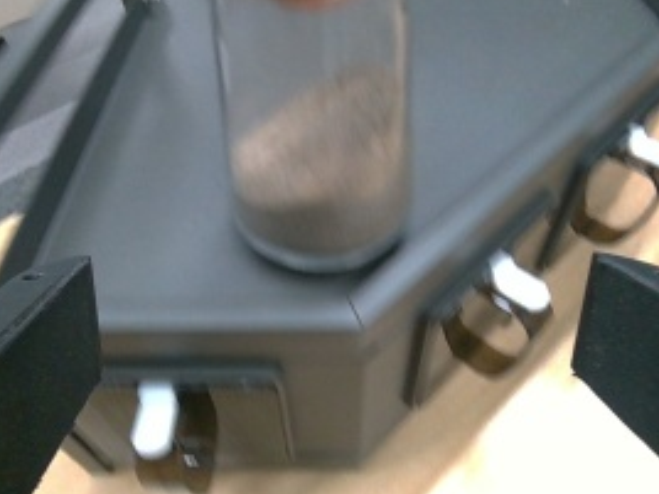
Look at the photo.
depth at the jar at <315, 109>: 0.168 meters.
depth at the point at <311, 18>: 0.152 meters.
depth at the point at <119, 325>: 0.155 meters.
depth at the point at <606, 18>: 0.299 meters.
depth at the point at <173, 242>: 0.209 meters.
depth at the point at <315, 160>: 0.179 meters.
